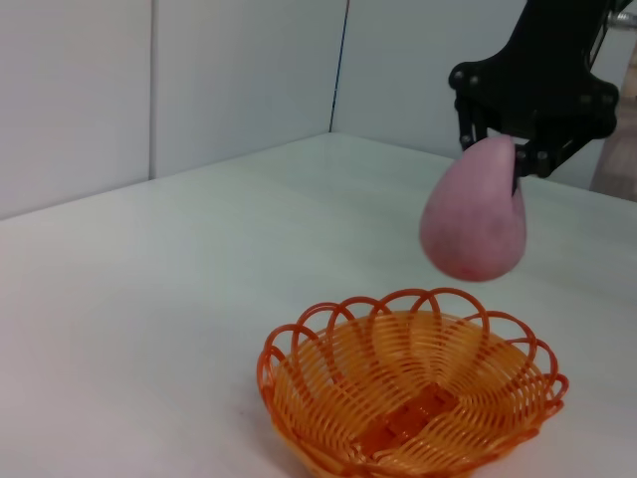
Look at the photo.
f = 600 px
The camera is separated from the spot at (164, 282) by 481 millimetres.
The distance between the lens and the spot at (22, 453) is 308 millimetres.
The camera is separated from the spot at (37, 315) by 418 millimetres.
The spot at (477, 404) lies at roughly 376 millimetres from the camera.
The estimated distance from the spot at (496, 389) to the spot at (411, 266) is 196 millimetres.
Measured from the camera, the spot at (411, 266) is 560 millimetres away.
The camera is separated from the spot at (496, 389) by 378 millimetres.
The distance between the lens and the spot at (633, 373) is 443 millimetres.
